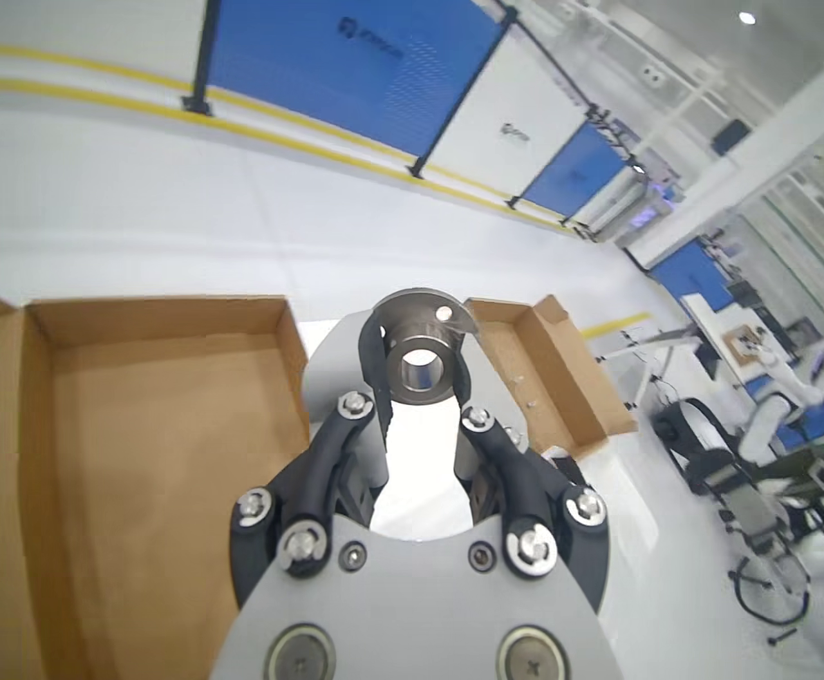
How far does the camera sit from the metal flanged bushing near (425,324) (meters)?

It's 0.131 m away.

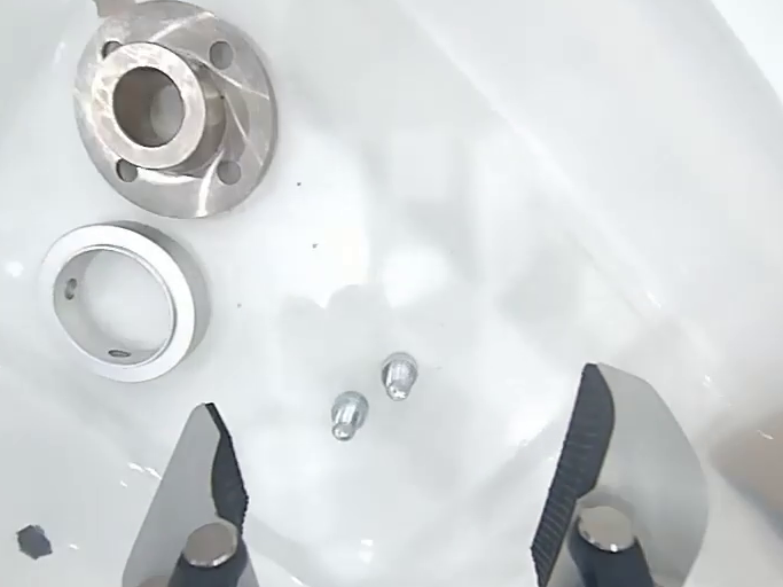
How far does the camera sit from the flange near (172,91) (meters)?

It's 0.161 m away.

